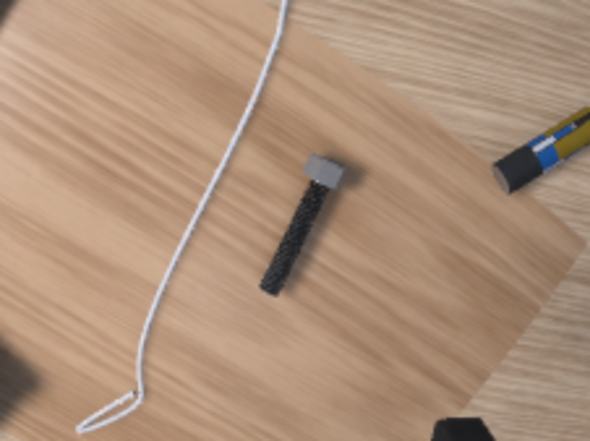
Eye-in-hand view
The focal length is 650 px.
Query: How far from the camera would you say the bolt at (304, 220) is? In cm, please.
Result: about 32.4cm
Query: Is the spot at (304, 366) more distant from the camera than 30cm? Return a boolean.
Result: true
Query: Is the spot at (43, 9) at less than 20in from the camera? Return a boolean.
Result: true
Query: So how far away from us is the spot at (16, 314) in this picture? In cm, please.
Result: about 33.3cm
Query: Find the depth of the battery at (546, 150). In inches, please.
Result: about 12.8in
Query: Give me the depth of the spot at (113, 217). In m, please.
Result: about 0.327m
